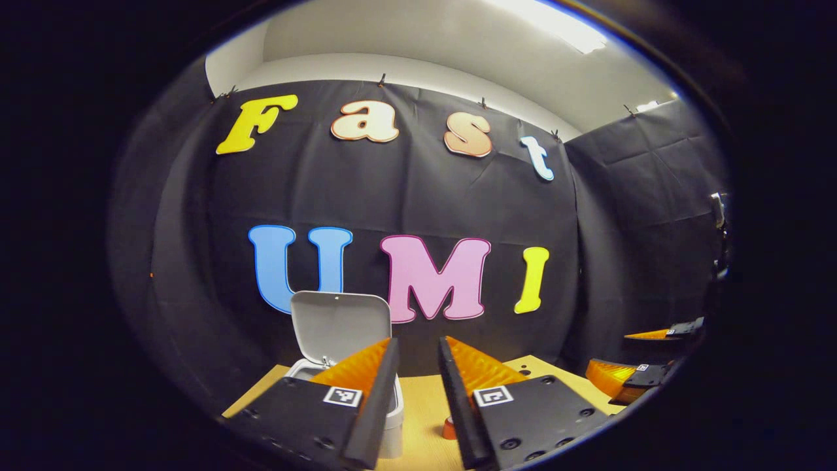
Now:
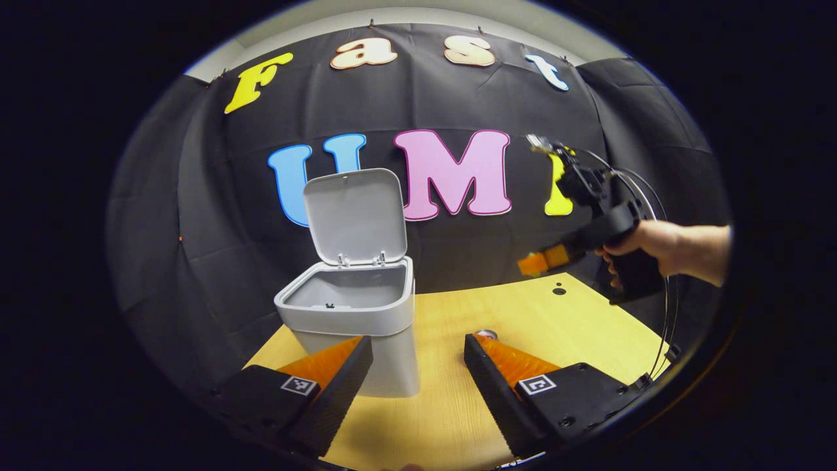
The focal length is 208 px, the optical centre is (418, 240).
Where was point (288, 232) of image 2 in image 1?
[262, 310]
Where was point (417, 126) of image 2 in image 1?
[405, 230]
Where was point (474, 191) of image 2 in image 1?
[451, 299]
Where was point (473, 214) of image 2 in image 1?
[448, 318]
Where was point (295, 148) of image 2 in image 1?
[279, 229]
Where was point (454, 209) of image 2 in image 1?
[430, 315]
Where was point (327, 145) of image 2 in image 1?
[312, 235]
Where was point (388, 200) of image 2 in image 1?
[376, 324]
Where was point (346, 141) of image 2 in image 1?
[333, 235]
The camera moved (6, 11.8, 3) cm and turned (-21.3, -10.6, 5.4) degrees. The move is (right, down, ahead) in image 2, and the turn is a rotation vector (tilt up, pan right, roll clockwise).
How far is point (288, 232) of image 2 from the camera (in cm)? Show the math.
Match in image 1: (262, 310)
Lens distortion: too large to triangulate
Depth ≈ 60.3 cm
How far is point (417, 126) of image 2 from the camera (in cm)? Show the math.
Match in image 1: (405, 230)
Lens distortion: too large to triangulate
Depth ≈ 52.3 cm
